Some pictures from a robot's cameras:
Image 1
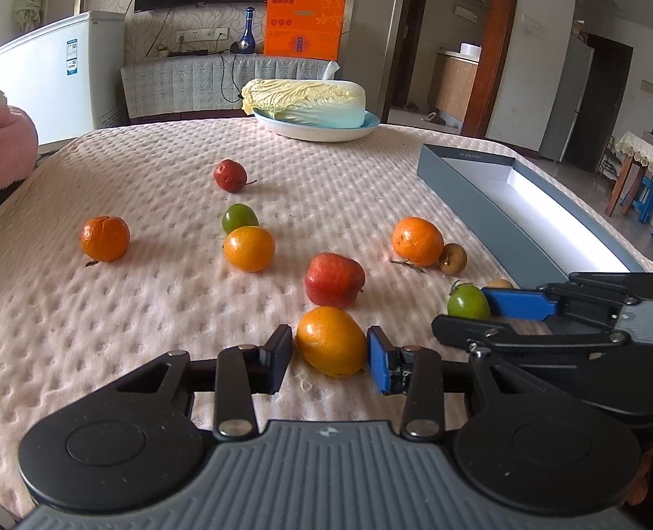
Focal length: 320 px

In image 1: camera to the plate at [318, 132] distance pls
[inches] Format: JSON {"value_in": 16.0}
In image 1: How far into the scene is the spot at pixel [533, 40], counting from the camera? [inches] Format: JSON {"value_in": 71.0}
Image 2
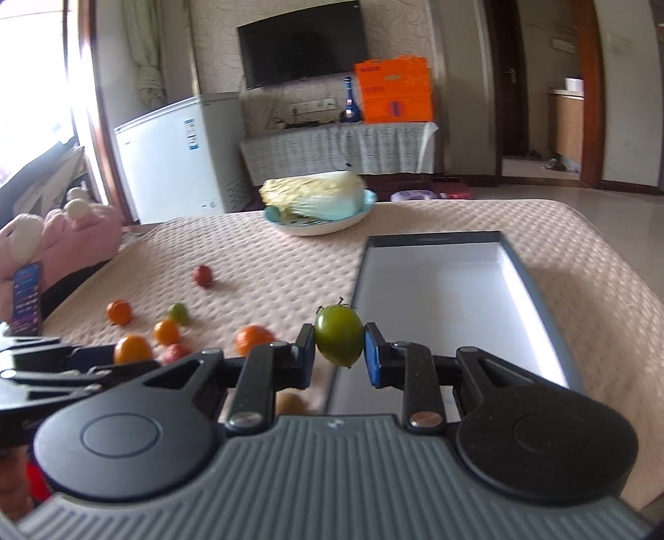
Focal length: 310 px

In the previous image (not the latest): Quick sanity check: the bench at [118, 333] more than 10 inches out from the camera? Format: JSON {"value": false}
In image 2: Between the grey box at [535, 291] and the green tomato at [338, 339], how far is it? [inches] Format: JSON {"value_in": 8.3}
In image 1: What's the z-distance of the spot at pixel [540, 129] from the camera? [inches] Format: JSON {"value_in": 96.5}
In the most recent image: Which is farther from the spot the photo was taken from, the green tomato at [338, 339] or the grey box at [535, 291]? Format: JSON {"value": "grey box"}
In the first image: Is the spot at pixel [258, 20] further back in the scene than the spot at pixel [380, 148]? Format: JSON {"value": true}
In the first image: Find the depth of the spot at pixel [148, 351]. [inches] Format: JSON {"value_in": 6.0}
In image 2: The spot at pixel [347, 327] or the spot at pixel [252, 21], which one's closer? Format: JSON {"value": "spot at pixel [347, 327]"}
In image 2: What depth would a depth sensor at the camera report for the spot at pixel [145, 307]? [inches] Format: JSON {"value_in": 14.8}
